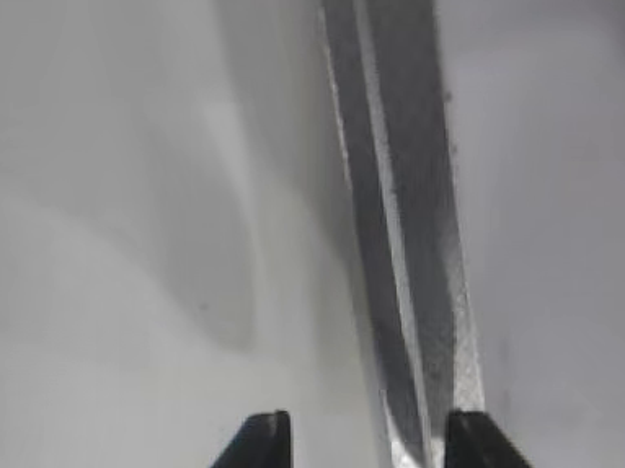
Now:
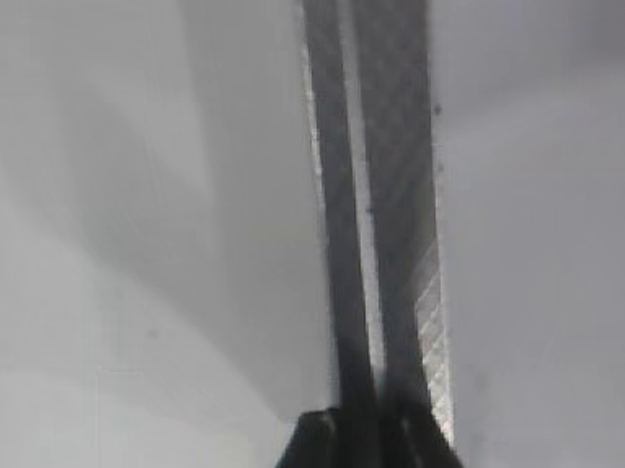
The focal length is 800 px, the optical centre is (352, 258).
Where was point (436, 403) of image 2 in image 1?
[465, 369]
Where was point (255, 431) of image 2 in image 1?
[299, 402]
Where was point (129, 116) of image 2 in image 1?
[181, 121]
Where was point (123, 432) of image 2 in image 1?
[181, 407]
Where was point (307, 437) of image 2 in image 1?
on the gripper
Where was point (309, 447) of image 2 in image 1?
on the gripper
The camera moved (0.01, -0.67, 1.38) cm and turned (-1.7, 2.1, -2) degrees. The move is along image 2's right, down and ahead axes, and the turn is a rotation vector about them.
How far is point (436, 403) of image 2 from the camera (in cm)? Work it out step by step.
Same point in image 1: (465, 369)
Lens distortion: small
With the camera's turn undone = (465, 369) rotated by (1.7, -2.1, 2) degrees = (431, 348)
Parallax in y = 348 - 403 = -55 px
Pixels from centre = 348 - 258 = 90 px
Depth = (focal length * move down - pixels from centre * move ahead) / parallax = (800 * (-0.67) - 90 * 1.38) / (-55) = (-536 - 124.2) / (-55) = -660.2 / (-55) = 12.0 cm
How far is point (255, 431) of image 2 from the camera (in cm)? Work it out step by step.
Same point in image 1: (299, 402)
Lens distortion: small
With the camera's turn undone = (299, 402) rotated by (1.7, -2.1, 2) degrees = (265, 376)
Parallax in y = 376 - 431 = -55 px
Pixels from centre = 376 - 258 = 118 px
Depth = (focal length * move down - pixels from centre * move ahead) / parallax = (800 * (-0.67) - 118 * 1.38) / (-55) = (-536 - 162.84) / (-55) = -698.84 / (-55) = 12.7 cm
